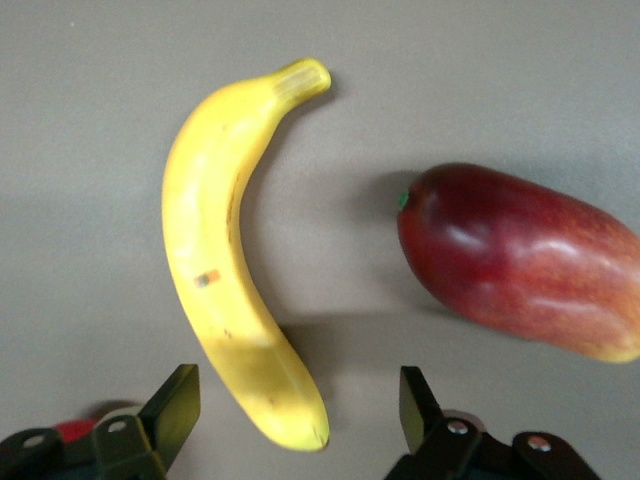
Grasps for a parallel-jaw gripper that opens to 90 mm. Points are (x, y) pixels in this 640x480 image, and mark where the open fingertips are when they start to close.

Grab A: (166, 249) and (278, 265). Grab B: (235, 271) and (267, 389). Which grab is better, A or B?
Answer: A

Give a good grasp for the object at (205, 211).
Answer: [[160, 265], [296, 285]]

